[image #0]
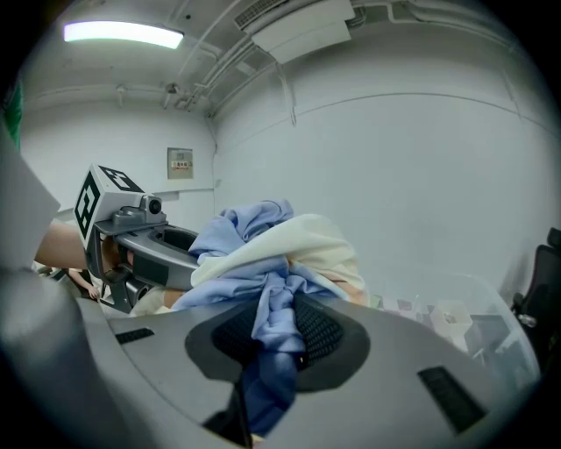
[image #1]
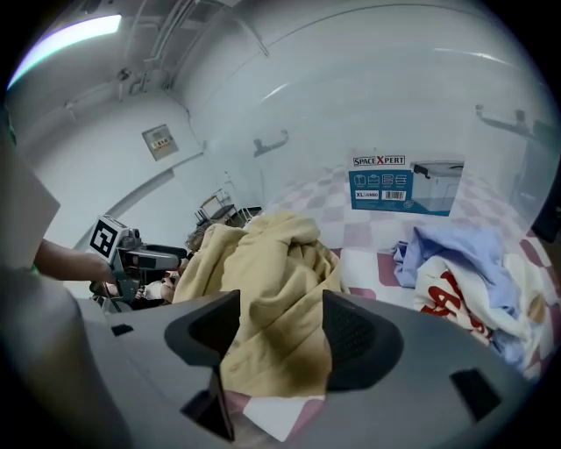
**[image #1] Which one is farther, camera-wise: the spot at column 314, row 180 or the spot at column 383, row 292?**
The spot at column 314, row 180

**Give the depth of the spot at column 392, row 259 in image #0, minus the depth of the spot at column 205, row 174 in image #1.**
-116.7 centimetres

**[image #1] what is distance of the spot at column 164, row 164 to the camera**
155.9 centimetres

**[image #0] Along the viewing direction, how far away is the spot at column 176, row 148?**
168.7 centimetres

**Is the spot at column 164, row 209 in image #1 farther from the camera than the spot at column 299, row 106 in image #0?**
Yes

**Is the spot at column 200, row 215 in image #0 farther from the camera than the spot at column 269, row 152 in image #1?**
Yes

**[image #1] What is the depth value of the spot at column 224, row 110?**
139.4 centimetres

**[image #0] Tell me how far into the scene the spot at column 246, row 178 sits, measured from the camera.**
183.3 centimetres

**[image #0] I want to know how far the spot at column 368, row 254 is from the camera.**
109.3 centimetres

